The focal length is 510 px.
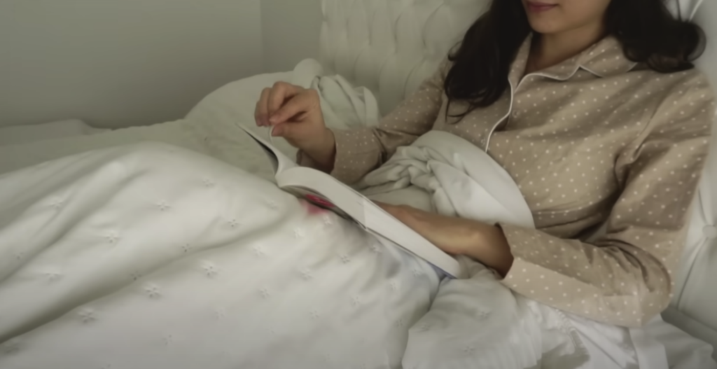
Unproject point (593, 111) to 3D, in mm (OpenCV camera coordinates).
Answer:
(369, -114, 796)

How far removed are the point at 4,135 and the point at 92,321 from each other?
4.36ft

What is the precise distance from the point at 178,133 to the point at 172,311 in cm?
101

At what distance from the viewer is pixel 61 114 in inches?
70.6

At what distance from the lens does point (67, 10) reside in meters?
1.70

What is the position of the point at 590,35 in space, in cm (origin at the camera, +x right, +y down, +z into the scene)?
(39, -25, 86)

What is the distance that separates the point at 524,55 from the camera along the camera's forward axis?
928 mm

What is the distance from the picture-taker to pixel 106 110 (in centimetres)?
189

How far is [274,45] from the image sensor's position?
6.98 ft

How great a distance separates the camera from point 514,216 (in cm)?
80

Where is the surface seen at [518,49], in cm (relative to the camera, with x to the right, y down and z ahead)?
(30, -26, 96)

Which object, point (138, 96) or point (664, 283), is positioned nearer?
point (664, 283)

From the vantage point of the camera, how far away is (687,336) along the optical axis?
0.74 m

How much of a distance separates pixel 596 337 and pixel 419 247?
28 cm

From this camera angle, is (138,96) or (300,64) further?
(138,96)

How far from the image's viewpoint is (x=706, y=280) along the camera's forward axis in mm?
773

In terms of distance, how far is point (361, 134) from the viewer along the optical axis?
1089 millimetres

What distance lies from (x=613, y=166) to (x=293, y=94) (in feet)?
1.84

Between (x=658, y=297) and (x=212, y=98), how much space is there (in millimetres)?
1293

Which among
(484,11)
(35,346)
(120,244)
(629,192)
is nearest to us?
(35,346)

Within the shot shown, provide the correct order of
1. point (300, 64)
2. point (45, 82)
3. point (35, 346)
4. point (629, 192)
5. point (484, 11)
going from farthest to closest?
point (45, 82) → point (300, 64) → point (484, 11) → point (629, 192) → point (35, 346)

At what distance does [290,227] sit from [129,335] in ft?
0.78

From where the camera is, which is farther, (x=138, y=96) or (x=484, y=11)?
(x=138, y=96)
